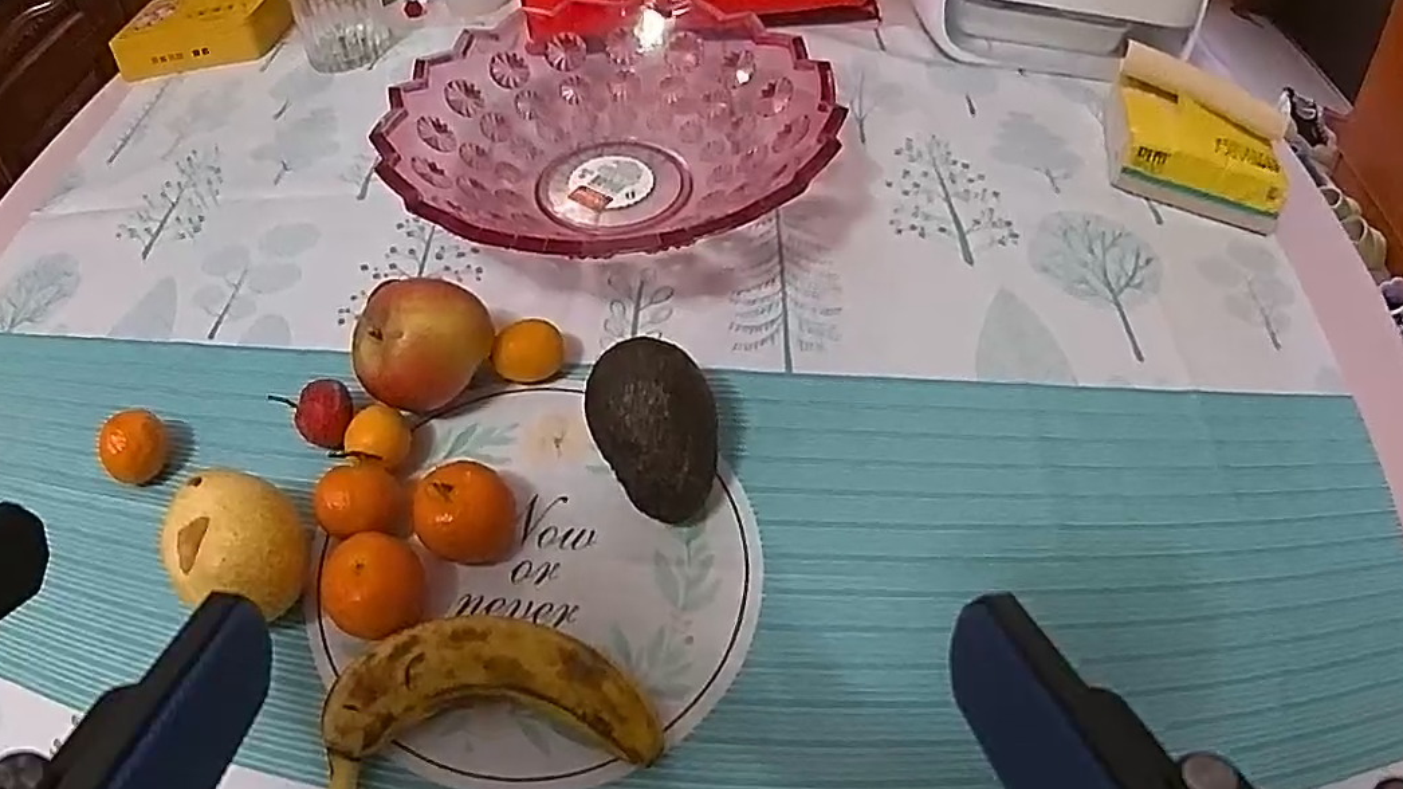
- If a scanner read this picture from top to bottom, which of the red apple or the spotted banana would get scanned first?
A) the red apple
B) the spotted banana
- A
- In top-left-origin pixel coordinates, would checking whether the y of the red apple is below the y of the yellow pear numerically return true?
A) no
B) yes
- B
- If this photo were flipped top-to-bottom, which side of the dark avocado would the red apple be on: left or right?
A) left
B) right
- A
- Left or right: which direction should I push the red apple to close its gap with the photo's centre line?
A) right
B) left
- A
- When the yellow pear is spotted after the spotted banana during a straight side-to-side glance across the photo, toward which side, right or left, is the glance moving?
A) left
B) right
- A
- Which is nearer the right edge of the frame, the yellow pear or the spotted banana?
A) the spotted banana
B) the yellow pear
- A
